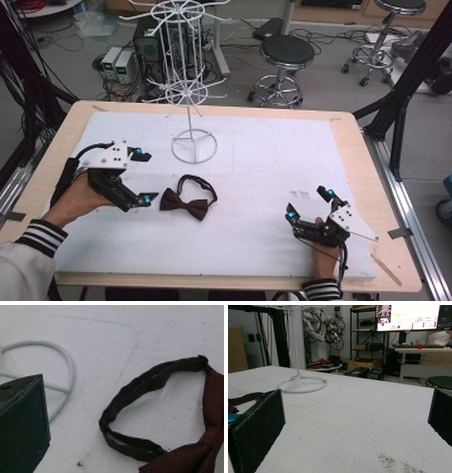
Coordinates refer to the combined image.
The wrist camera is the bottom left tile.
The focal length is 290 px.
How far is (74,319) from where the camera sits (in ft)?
1.217

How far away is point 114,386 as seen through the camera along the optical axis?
0.291 metres

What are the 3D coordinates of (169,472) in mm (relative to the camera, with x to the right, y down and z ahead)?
(40, 57, 199)

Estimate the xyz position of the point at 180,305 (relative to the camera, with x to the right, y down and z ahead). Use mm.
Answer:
(83, -101, 339)

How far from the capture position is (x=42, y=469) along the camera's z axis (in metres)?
0.258

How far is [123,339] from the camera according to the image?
328 mm

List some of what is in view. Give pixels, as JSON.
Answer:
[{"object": "bow tie", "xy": [201, 457]}]

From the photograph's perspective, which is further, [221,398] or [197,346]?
[197,346]

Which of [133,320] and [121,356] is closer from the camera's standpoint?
[121,356]

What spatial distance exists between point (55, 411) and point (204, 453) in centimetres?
14.6

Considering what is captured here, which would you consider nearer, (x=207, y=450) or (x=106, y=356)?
(x=207, y=450)

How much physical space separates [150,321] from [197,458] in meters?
0.184

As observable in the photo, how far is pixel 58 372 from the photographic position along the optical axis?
0.321 meters

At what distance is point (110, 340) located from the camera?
13.06 inches

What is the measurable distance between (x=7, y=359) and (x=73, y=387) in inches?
3.97

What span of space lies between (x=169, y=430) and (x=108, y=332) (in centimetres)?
14.8

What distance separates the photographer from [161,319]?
33.3cm

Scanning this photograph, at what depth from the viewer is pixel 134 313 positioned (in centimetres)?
35.0
